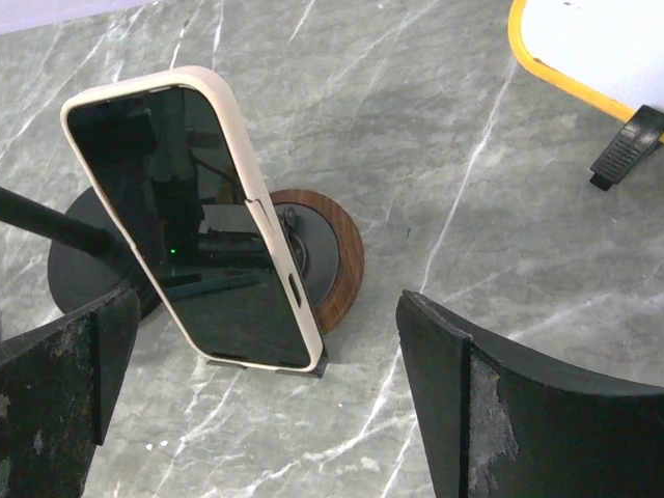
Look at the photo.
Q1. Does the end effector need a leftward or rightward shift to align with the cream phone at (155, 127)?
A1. Left, no doubt.

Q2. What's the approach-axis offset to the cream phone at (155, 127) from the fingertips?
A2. Looks like 2.1 inches.

